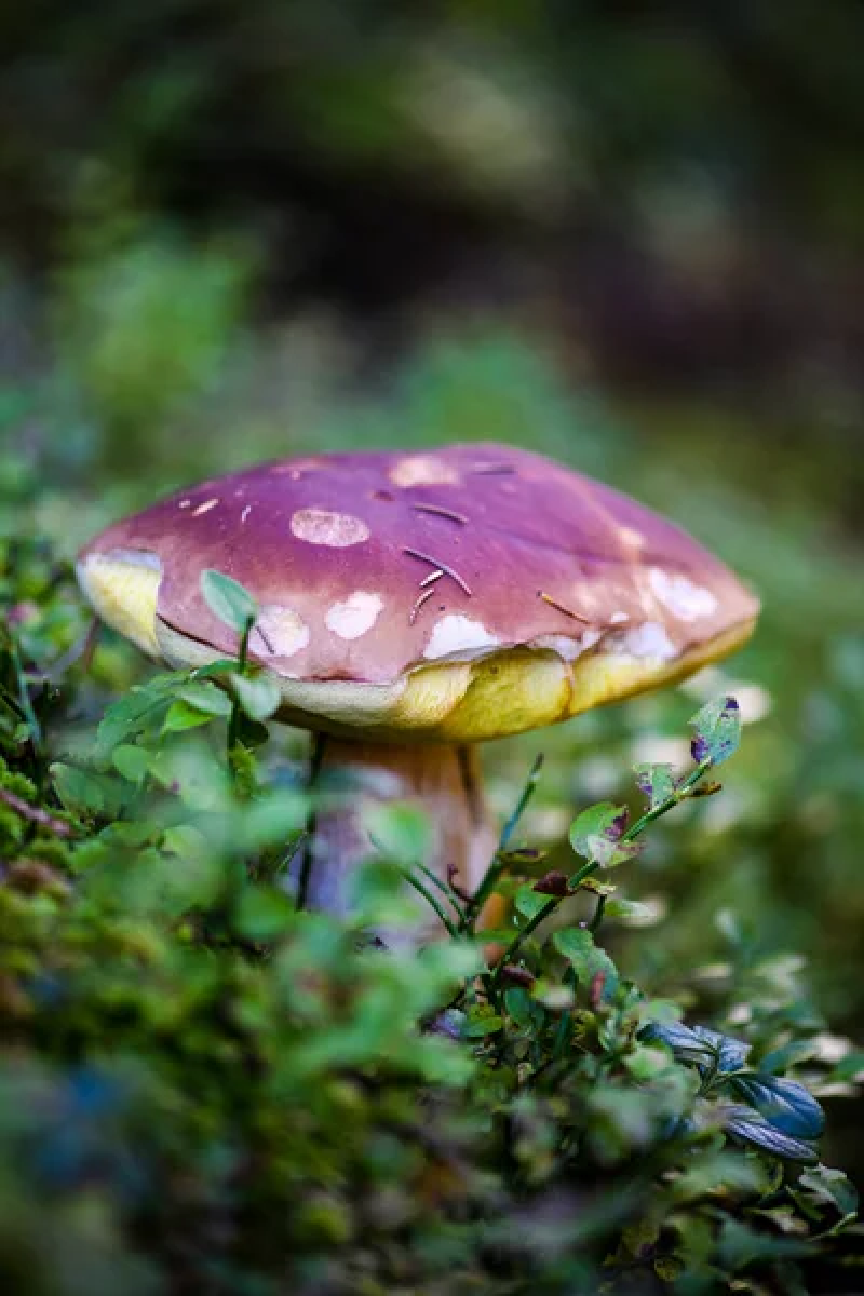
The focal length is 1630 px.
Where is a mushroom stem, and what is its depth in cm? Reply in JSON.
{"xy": [405, 785], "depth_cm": 36.1}
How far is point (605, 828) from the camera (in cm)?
28.4
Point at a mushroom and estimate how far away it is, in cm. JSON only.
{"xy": [422, 614], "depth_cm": 30.1}
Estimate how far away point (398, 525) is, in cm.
31.8
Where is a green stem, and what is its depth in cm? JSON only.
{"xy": [597, 865], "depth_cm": 28.8}
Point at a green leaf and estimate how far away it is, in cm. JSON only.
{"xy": [783, 1104], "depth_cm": 28.5}
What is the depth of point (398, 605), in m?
0.301
